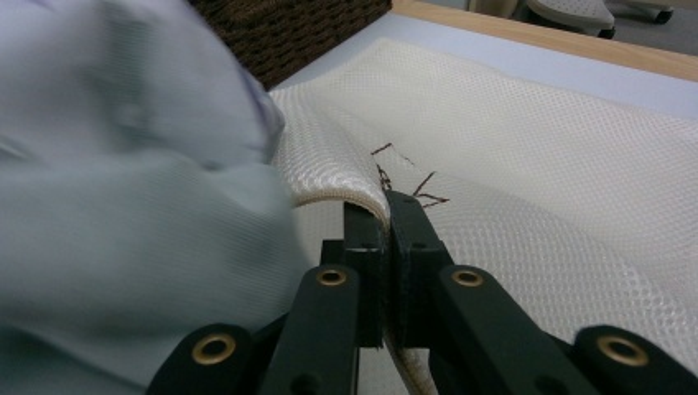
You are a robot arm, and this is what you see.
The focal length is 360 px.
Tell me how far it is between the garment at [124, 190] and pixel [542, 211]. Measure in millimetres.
It's about 208 millimetres.
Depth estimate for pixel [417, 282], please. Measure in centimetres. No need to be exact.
I'd say 8 centimetres.
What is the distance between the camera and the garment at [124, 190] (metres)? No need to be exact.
Its depth is about 0.08 metres.
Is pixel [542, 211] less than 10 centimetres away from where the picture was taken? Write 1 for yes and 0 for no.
0
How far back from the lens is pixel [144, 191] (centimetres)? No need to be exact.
8 centimetres or so.
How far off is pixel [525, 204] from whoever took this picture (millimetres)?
Maybe 213 millimetres.
